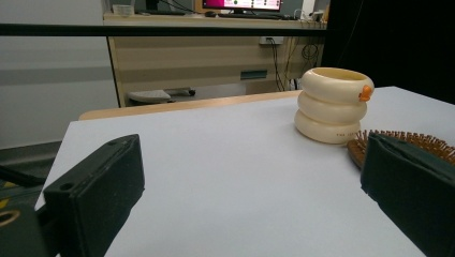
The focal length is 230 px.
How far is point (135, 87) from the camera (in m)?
1.404
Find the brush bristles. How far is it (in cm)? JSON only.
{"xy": [430, 145], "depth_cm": 31.1}
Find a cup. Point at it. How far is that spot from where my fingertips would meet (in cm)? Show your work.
Where the fingertips would meet: pixel (249, 141), depth ≈ 11.2 cm
Cup: pixel (332, 105), depth ≈ 32.7 cm
Forward = object depth - fingertip depth = 32.7 - 11.2 = 21.5 cm
Right of the fingertips ≈ 13.8 cm
Down from the fingertips ≈ -3.9 cm
Distance = √(forward² + right² + down²) = √(21.5² + 13.8² + (-3.9)²) = 25.8 cm
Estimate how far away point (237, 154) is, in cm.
31.6
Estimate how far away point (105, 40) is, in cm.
120.4
